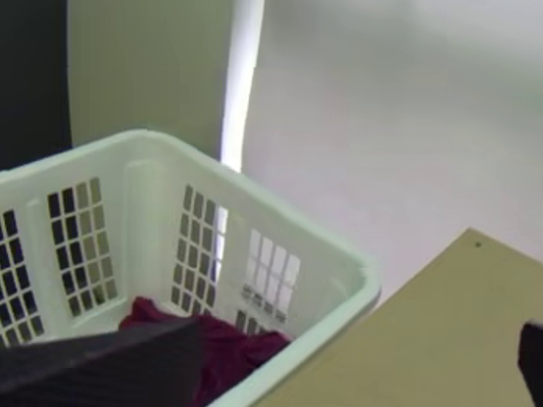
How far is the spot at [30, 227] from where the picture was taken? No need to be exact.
Around 0.63m.
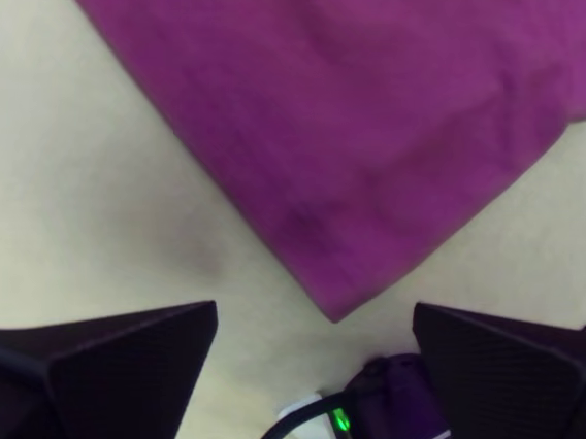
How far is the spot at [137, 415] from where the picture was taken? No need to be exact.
Around 0.07m.
